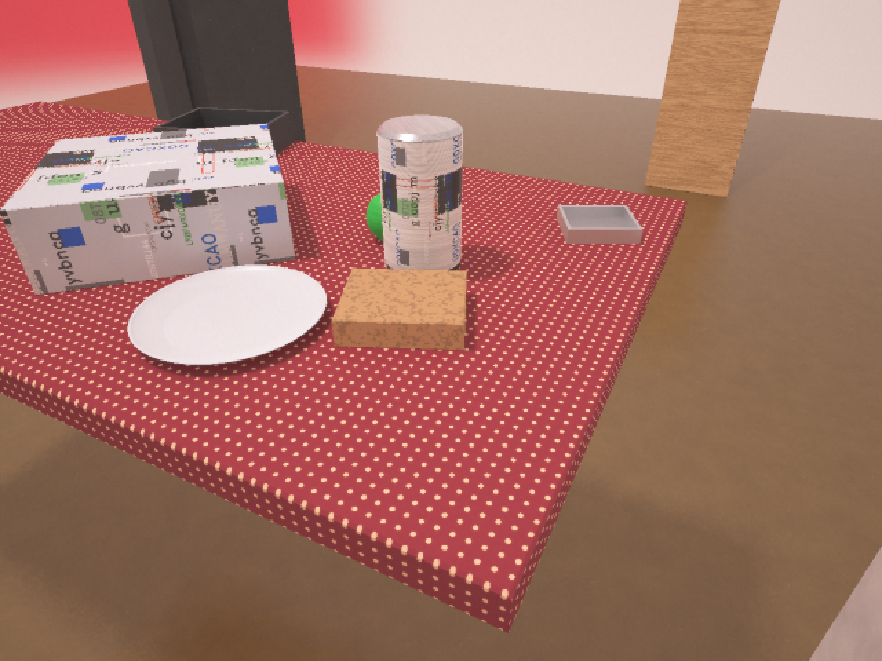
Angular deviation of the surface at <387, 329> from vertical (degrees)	1
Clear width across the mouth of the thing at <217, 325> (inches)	5
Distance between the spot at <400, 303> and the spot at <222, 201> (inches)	7
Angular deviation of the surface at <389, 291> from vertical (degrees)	90
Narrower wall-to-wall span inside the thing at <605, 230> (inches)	2
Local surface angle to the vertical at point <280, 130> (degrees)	0
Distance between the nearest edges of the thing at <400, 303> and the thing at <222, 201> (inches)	3
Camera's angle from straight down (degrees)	57
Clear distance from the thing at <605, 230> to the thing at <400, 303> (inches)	5
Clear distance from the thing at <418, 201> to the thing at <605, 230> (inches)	4
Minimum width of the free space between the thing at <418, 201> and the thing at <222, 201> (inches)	3
